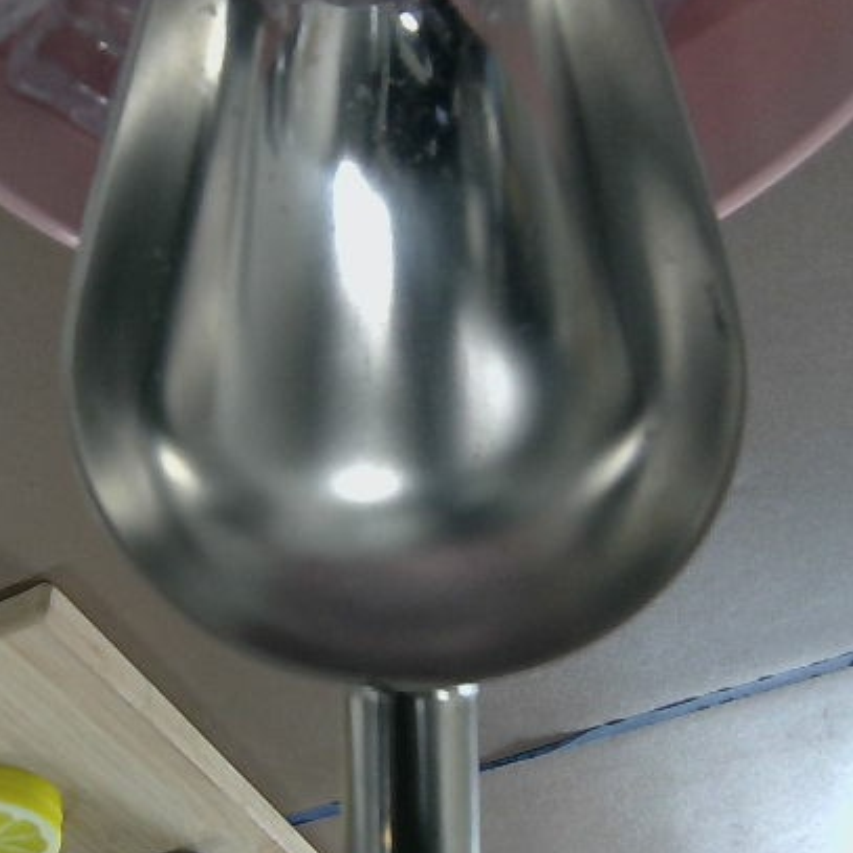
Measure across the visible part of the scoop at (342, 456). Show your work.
Actual span ≈ 7.7 cm
Endpoints: (80, 456), (736, 456)
Span in the image = 736 - 80 = 656 px
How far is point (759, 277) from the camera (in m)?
0.30
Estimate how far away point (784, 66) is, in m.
0.18
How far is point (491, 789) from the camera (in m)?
0.46
